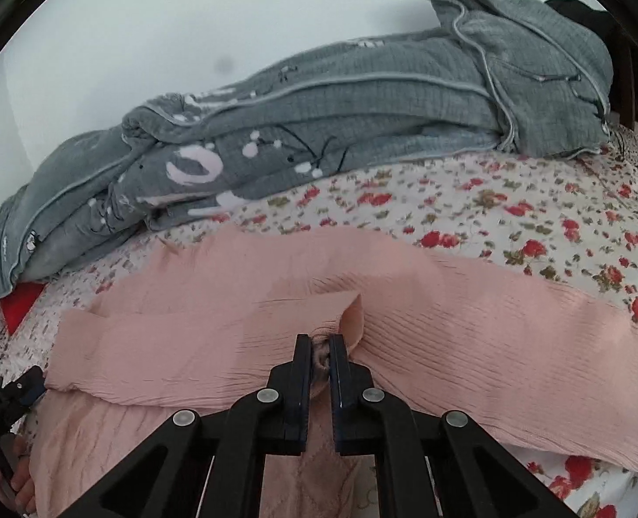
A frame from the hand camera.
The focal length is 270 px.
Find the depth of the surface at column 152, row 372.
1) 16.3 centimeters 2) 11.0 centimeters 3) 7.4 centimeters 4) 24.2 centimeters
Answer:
1)
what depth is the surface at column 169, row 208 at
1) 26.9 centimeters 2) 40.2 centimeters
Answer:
2)
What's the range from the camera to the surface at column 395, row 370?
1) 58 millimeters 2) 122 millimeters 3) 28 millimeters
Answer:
2)
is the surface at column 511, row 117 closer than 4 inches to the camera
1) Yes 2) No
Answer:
2)
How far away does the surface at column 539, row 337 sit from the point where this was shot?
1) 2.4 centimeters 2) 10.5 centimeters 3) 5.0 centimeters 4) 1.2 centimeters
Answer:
2)
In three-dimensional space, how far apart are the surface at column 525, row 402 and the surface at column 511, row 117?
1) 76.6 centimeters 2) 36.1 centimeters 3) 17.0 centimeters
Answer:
2)
